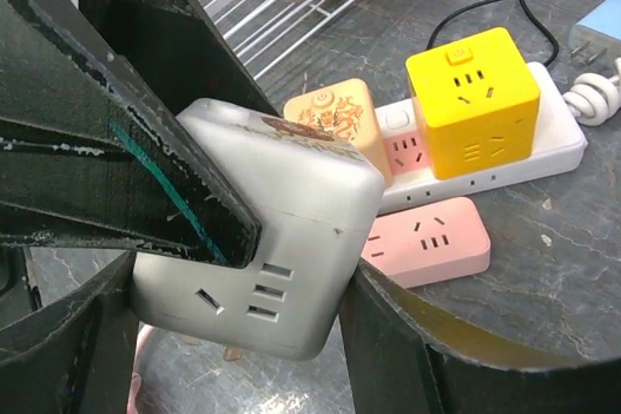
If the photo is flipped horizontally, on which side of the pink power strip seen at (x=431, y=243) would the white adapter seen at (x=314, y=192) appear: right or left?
right
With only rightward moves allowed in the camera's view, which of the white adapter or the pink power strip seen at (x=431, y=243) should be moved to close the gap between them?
the white adapter
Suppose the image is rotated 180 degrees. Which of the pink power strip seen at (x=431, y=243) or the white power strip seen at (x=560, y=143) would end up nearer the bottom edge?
the white power strip
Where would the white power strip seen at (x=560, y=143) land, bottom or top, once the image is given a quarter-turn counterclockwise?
top
